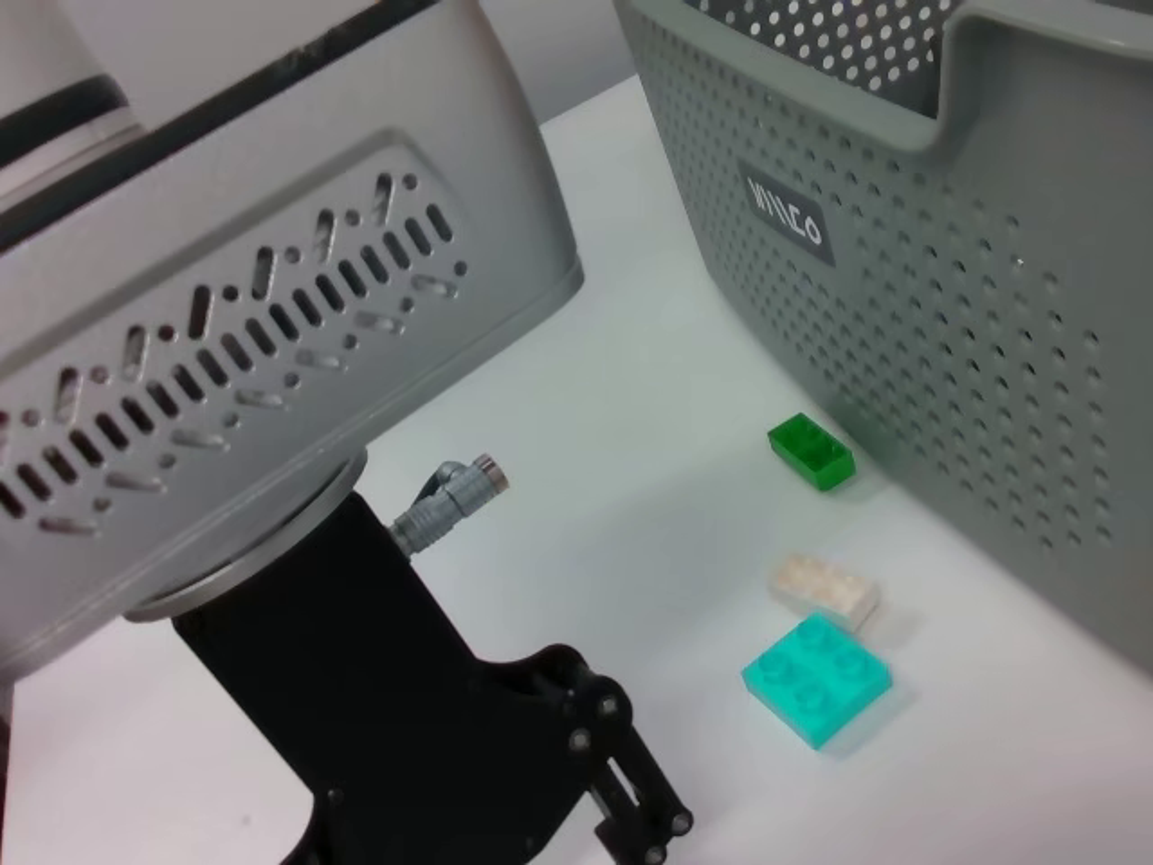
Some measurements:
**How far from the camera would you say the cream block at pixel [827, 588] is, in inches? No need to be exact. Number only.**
14

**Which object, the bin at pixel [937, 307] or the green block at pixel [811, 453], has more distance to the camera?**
green block

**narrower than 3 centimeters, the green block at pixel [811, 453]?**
Yep

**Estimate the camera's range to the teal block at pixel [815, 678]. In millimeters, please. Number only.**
322

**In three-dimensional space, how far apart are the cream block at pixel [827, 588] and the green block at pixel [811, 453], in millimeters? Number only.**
60

